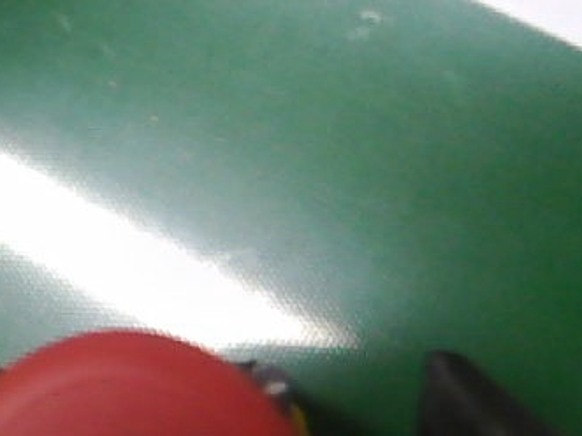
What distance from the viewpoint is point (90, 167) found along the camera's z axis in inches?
6.32

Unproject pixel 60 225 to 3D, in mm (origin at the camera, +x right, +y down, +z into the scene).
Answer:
(-43, 2, 159)

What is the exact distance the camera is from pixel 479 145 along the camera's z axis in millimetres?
160

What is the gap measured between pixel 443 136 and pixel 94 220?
0.066 m

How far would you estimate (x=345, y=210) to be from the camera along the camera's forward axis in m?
0.158

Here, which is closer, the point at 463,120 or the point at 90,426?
the point at 90,426

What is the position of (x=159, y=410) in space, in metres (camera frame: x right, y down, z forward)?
(-0.014, 0.020, 0.089)

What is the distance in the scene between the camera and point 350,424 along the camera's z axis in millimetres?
152

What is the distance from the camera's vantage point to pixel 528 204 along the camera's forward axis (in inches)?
6.22

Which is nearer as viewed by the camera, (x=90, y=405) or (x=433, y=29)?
(x=90, y=405)

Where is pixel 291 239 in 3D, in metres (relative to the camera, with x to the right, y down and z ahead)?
(0.000, 0.004, 0.157)

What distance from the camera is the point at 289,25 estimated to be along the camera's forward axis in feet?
0.541

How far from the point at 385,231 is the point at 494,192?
0.020 meters

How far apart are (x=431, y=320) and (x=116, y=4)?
8.4 cm

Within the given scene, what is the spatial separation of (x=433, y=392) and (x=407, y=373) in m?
0.033

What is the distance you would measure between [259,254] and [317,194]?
15mm

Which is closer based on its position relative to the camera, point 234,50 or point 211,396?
point 211,396

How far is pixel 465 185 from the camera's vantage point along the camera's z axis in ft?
0.521

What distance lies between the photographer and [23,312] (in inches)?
6.13

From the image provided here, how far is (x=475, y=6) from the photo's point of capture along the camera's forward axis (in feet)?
0.540

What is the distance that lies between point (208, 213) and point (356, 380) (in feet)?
0.129
